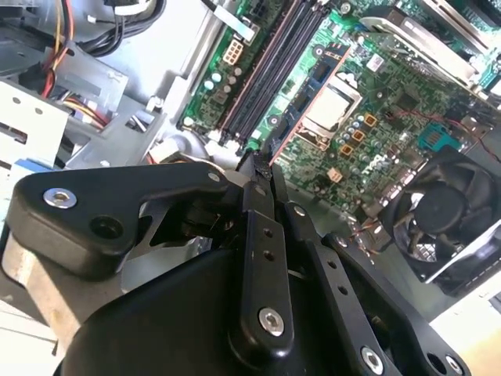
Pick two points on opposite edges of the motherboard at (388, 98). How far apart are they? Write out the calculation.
Actual span ≈ 23.1 cm
Edges: (253, 28), (475, 143)
Span in pixels = √((475 - 253)² + (143 - 28)²) = 250 px
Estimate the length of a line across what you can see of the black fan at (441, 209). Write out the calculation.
Actual span ≈ 9.0 cm
Edges: (400, 248), (485, 170)
Span in pixels = √((485 - 400)² + (248 - 170)²) = 115 px
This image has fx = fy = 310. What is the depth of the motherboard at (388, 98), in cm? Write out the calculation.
Depth = focal length × actual span / span in pixels = 310 × 23.1 / 250 = 28.6 cm
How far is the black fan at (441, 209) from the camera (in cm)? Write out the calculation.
Depth = focal length × actual span / span in pixels = 310 × 9.0 / 115 = 24.3 cm
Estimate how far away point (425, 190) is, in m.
0.276
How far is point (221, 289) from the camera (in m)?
0.074
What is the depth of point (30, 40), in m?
0.240
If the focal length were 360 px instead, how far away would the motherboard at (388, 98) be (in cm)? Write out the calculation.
Depth = focal length × actual span / span in pixels = 360 × 23.1 / 250 = 33.3 cm
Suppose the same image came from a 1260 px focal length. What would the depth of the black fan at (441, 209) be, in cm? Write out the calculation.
Depth = focal length × actual span / span in pixels = 1260 × 9.0 / 115 = 98.6 cm
